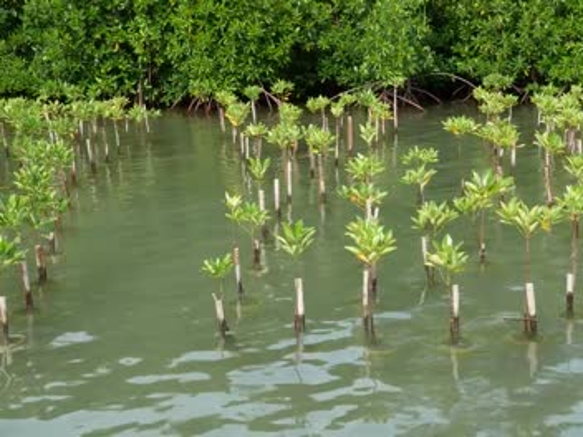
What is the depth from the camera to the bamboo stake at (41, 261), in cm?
874.2
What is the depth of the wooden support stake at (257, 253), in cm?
914.1
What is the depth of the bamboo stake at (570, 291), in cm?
757.4
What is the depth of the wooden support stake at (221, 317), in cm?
730.3
